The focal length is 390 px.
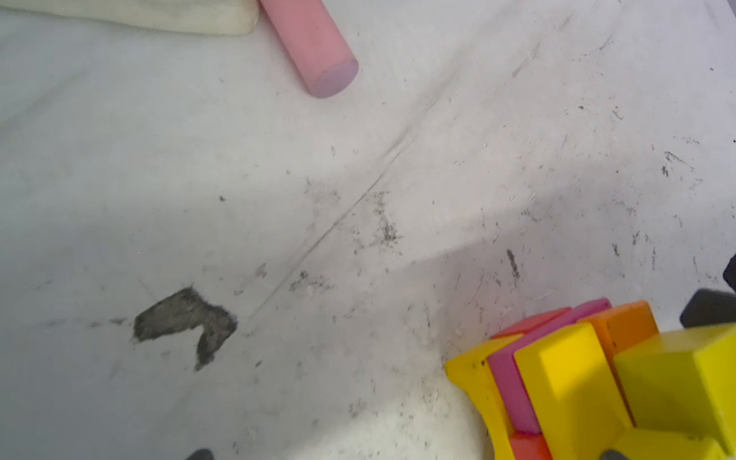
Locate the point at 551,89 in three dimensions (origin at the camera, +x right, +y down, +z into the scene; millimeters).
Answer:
(126, -89, 257)

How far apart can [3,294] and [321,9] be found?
15.4 centimetres

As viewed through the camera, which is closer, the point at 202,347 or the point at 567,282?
the point at 202,347

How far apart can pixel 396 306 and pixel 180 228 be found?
92 millimetres

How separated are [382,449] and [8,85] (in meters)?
0.188

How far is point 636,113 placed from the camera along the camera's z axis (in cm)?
28.2

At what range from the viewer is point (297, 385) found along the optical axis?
0.153m

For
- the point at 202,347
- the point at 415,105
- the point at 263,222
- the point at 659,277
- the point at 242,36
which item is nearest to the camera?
the point at 202,347

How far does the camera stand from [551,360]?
0.121 m

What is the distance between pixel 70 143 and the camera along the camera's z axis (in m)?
0.158

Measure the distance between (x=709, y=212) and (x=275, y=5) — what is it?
1.089 ft

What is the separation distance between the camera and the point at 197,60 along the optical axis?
7.23 inches

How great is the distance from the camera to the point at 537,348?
4.86 inches

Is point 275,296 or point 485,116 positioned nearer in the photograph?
point 275,296

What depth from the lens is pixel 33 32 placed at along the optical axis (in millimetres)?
167

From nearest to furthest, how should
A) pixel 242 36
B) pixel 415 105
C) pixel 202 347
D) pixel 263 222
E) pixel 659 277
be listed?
pixel 202 347
pixel 263 222
pixel 242 36
pixel 415 105
pixel 659 277

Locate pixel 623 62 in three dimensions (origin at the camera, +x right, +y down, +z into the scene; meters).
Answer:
(0.207, -0.125, 0.297)

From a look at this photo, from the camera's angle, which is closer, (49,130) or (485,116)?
(49,130)

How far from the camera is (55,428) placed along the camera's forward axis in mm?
130

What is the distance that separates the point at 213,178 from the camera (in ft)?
0.556

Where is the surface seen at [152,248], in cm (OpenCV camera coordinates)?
(-7.8, 0.7, 15.4)
